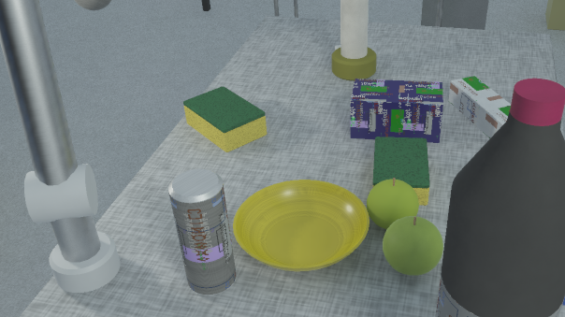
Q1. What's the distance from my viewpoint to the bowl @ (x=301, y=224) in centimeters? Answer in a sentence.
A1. The bowl @ (x=301, y=224) is at a depth of 74.1 centimetres.

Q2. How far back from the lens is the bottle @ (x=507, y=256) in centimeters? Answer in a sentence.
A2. Along the camera's viewing axis, the bottle @ (x=507, y=256) is 38.0 centimetres out.

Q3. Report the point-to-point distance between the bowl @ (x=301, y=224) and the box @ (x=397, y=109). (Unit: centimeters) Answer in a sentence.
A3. In the real scene, the bowl @ (x=301, y=224) and the box @ (x=397, y=109) are separated by 23.4 centimetres, point to point.

